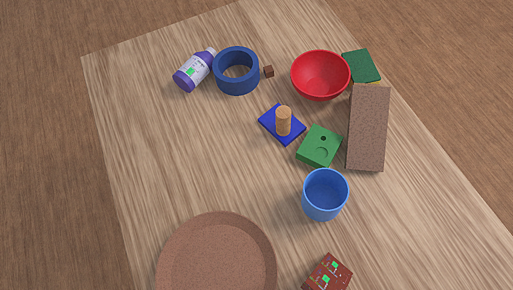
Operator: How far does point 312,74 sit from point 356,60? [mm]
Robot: 97
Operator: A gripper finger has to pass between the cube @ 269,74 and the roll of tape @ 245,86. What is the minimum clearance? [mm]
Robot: 10
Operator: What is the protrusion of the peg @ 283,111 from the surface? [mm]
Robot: 68
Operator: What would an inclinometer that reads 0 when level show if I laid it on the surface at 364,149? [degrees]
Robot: 27
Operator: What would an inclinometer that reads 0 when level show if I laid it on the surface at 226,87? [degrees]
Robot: 90
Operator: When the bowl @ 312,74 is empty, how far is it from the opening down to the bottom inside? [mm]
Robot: 49
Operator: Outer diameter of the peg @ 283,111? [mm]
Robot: 30
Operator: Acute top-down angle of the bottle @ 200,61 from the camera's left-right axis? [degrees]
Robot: 54
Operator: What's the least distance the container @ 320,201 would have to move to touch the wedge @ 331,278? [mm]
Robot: 52
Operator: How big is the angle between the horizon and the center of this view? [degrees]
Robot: 63
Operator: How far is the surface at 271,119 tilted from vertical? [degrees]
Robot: 90
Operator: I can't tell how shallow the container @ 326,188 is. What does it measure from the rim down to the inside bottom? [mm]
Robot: 72
